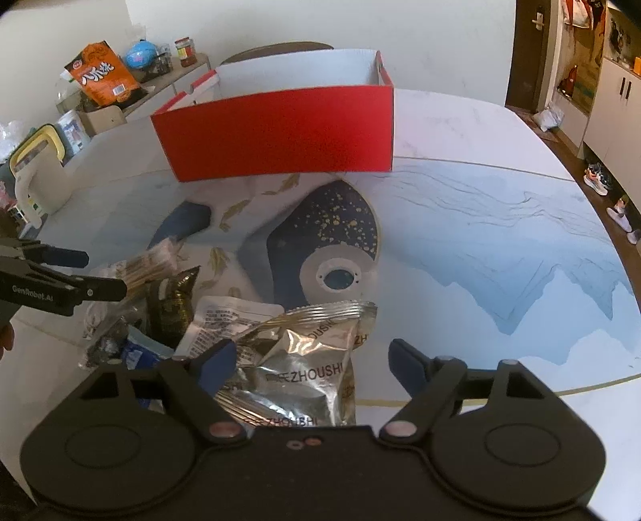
**Give me the depth of point x=483, y=233.**
0.256 m

**Tell me the distance from the camera to point x=338, y=241.**
0.269 m

**Where along the depth axis is point x=211, y=188, counting from the camera?**
0.349 m

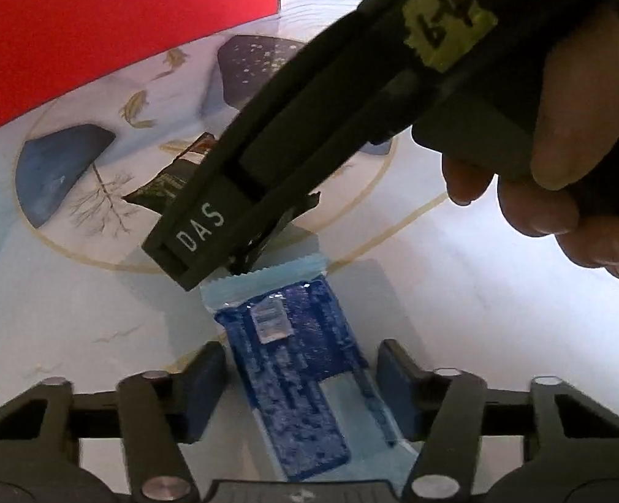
**Give me the depth of point x=447, y=76.**
0.072 m

**Tell me the distance from the camera to point x=375, y=485.**
0.060 m

**Where along the depth axis is point x=100, y=122, counting from the camera?**
0.274 m

